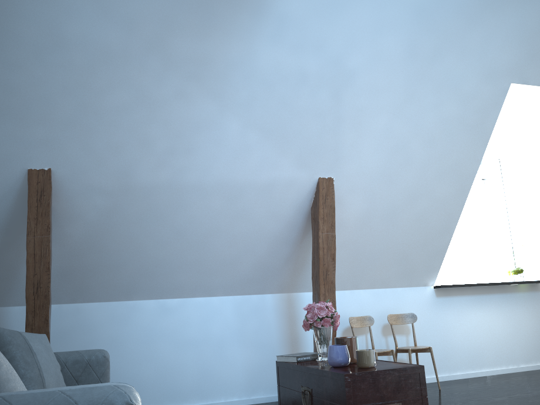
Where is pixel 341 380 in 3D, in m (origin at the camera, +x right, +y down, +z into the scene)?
(0.32, 0.80, 2.34)

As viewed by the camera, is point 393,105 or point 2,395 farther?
point 393,105

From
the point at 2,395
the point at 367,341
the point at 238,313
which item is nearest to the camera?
the point at 2,395

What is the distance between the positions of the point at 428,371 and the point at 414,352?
1.60 ft

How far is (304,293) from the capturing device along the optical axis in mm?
4944

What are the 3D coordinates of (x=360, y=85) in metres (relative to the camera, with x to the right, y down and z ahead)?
(0.71, -0.91, 4.08)

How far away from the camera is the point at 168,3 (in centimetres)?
340

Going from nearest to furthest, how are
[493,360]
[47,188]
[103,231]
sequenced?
1. [47,188]
2. [103,231]
3. [493,360]

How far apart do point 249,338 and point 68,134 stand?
2347mm

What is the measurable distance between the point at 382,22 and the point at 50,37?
231 cm

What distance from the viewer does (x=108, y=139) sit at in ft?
12.2

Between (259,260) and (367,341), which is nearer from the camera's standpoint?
(259,260)

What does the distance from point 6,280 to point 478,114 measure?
412 centimetres

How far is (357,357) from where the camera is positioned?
2.54m

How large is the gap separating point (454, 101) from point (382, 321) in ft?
7.24

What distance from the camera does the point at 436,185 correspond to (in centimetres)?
478

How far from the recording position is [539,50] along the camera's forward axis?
14.4ft

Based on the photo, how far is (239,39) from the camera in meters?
3.63

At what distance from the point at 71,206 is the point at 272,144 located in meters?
1.58

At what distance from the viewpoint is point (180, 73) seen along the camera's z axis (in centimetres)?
363

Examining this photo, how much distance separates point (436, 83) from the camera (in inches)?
168

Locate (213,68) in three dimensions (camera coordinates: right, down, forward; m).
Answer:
(-0.40, -0.94, 3.68)

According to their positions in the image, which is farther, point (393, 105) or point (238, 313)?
point (238, 313)
